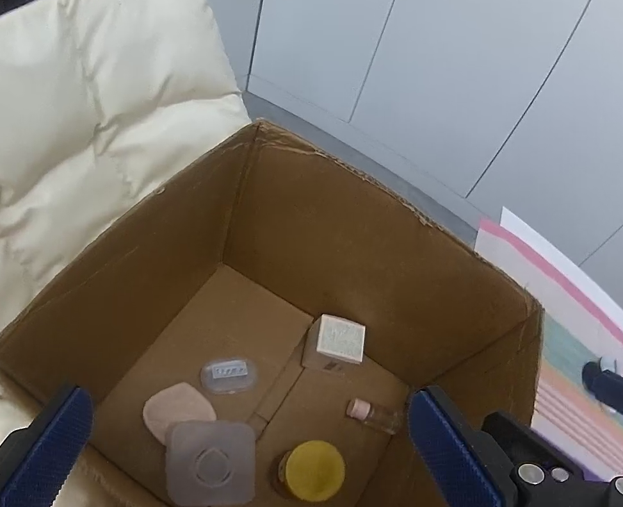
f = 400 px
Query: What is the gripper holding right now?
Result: Nothing; it's open and empty.
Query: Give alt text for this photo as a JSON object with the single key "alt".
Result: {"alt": "An open gripper above a brown cardboard box with a few small items scattered on its bottom."}
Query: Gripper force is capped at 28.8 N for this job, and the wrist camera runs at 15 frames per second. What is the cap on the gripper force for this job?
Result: The gripper force is capped at 28.8 N.
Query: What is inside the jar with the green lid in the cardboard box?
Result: The jar's lid is yellow, not green, and its contents can't be made out.
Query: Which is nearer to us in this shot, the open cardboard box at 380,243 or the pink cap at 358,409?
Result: open cardboard box
